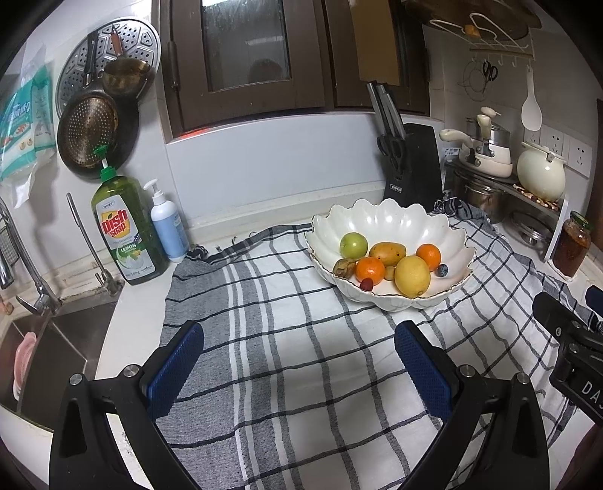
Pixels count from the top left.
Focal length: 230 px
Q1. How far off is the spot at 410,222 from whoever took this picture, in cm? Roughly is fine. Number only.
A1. 43

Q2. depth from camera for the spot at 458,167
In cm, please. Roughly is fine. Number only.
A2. 50

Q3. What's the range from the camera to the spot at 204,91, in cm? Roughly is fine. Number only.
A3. 40

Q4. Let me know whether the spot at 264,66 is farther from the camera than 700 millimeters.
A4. No.

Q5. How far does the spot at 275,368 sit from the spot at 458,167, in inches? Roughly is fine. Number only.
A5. 26

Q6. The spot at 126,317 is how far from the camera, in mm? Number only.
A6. 338

